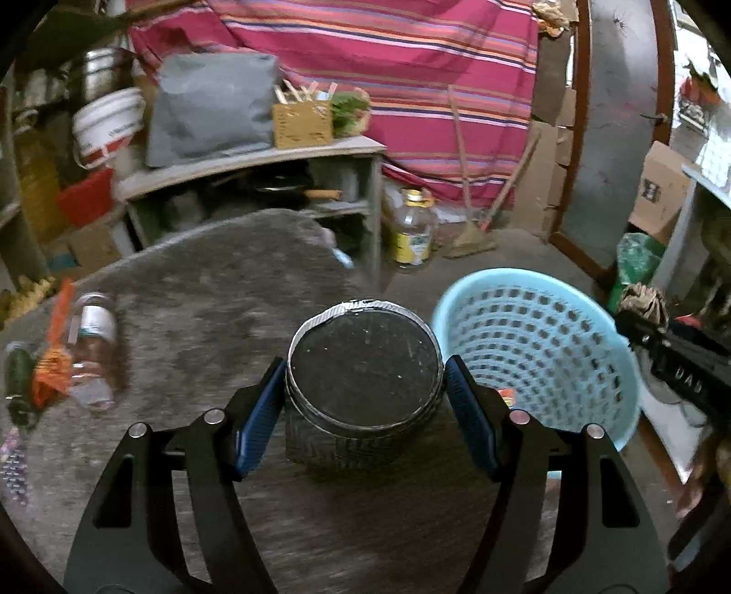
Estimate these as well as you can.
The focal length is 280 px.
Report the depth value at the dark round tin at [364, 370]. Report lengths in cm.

roughly 9.6cm

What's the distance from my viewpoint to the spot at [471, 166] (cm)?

roughly 121.6cm

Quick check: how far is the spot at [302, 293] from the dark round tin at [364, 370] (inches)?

roughly 8.0in

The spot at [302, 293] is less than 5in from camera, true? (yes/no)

no

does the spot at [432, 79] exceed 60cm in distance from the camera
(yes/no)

yes

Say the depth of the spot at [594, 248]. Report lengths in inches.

roughly 44.2in

